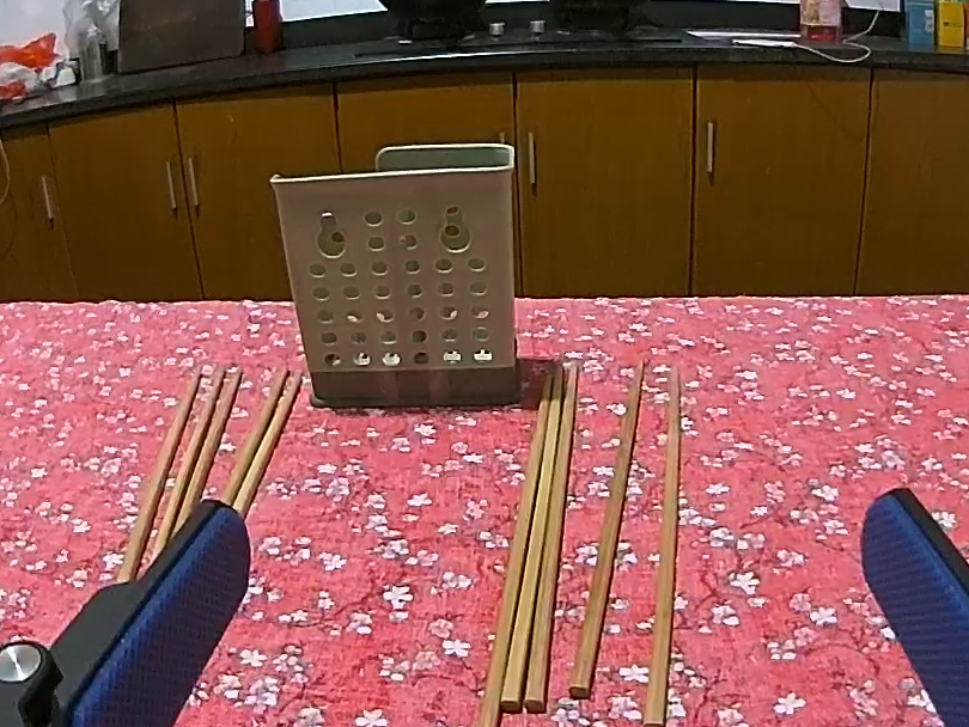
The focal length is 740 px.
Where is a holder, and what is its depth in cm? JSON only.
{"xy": [410, 280], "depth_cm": 40.5}
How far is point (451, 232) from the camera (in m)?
0.395
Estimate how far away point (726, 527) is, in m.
0.323
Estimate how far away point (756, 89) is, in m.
1.504
